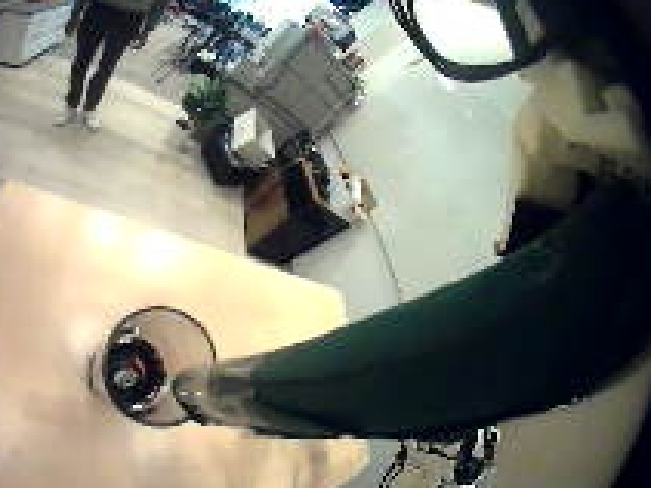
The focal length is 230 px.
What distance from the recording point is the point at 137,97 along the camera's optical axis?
1470 millimetres

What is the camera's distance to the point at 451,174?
1432mm

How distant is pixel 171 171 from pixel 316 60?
1.491m

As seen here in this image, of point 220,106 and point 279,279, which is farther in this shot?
point 220,106

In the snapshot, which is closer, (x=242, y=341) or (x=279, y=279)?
(x=242, y=341)

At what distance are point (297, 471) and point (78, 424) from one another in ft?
1.786

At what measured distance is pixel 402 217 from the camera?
1.542m

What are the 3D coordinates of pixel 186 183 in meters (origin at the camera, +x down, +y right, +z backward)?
(-0.500, -1.041, -1.549)

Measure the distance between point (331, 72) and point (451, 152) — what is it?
1.162 meters

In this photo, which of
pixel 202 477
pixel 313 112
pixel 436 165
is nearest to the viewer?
pixel 202 477

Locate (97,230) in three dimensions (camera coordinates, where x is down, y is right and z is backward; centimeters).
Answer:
(-4.3, -45.4, -32.0)

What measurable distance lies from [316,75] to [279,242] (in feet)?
4.803

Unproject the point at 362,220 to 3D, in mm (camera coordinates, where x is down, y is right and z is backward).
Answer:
(-160, 257, -1633)

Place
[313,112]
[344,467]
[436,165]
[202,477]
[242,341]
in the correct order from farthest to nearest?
1. [313,112]
2. [436,165]
3. [344,467]
4. [242,341]
5. [202,477]

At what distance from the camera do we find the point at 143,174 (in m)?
1.232

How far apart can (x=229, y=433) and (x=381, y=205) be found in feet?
5.177

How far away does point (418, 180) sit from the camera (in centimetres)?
155.9

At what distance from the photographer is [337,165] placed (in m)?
2.057

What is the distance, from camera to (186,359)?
22.2 centimetres

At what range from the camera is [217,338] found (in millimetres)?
458

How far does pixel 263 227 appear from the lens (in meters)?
1.695

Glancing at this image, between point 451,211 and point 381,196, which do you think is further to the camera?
point 381,196

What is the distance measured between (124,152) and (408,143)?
205.2 centimetres
